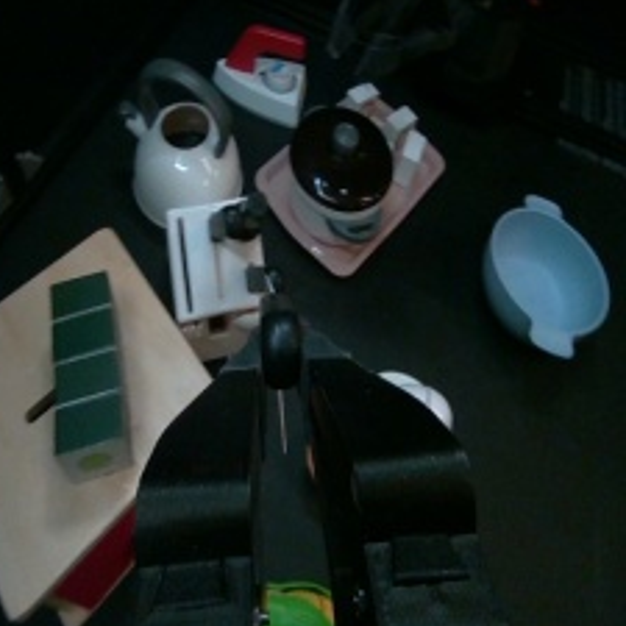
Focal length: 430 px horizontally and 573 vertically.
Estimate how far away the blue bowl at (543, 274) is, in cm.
46.6
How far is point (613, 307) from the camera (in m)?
0.500
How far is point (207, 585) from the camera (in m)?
0.070
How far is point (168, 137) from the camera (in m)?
0.483
